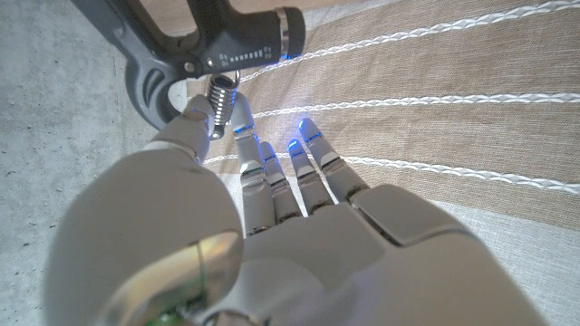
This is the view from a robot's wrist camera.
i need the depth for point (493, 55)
0.297 meters
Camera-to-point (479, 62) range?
0.306 meters
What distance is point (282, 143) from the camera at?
0.540 meters
